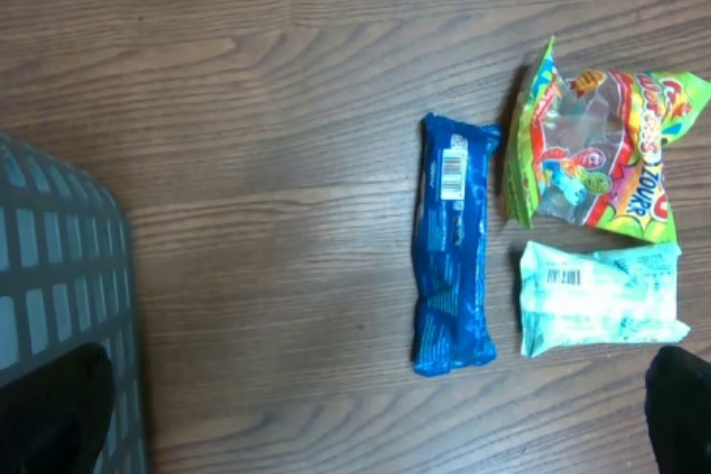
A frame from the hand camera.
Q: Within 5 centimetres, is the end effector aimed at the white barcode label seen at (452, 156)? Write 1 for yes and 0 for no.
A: 0
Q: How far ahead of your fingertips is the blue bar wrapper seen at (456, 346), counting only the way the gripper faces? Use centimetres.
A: Still 20.1 centimetres.
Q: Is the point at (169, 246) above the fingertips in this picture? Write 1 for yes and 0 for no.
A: 1.
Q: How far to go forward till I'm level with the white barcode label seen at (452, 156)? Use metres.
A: It's 0.267 metres.
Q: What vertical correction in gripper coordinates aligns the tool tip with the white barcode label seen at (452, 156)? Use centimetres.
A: It's 6.3 centimetres down.
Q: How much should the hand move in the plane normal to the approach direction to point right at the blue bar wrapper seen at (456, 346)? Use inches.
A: It's 2.3 inches to the right and 7.1 inches down.
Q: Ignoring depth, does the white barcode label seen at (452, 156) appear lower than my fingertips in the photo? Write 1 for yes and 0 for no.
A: 0.
